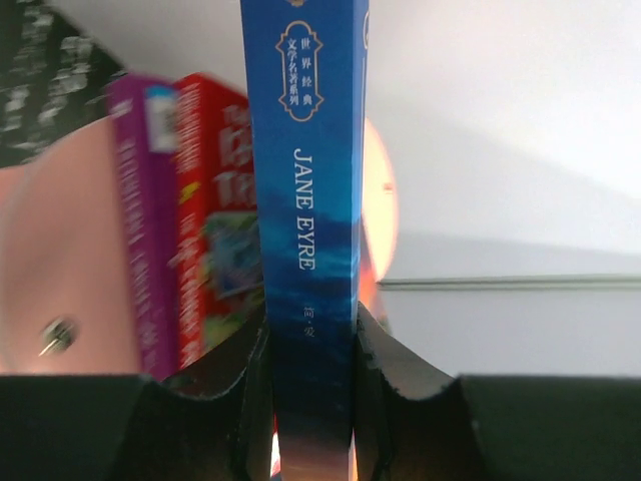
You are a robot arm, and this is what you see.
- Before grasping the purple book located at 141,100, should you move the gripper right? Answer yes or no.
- No.
